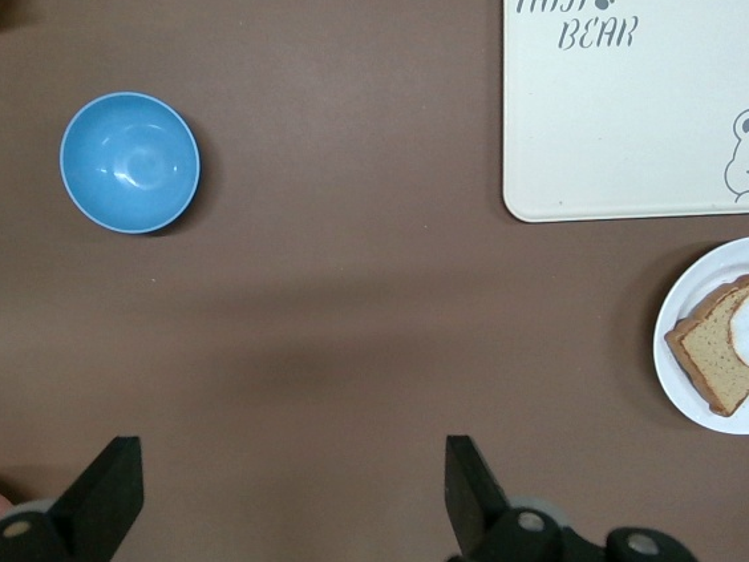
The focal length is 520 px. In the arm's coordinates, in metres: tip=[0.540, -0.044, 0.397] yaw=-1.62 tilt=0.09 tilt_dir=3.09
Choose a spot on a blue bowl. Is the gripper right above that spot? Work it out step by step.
Blue bowl: at (130, 160)
Going straight down, the gripper lands at: (318, 244)
Offset right in the image ≈ -0.192 m
Offset up in the image ≈ 0.094 m
Image right, in the arm's axes = (cos(yaw), sin(yaw)) = (cos(-1.62), sin(-1.62)) = (-0.049, -0.999)
Image up, in the arm's axes = (-sin(yaw), cos(yaw)) = (0.999, -0.049)
Move = offset right × image right + offset up × image up = -0.192 × (-0.049, -0.999) + 0.094 × (0.999, -0.049) = (0.103, 0.187) m
Goal = tip + move = (0.540, -0.044) + (0.103, 0.187) = (0.643, 0.143) m
Distance to move = √(0.103² + 0.187²) = 0.213 m
Lined up (within 0.02 m)? 0.213 ≥ 0.02, so no
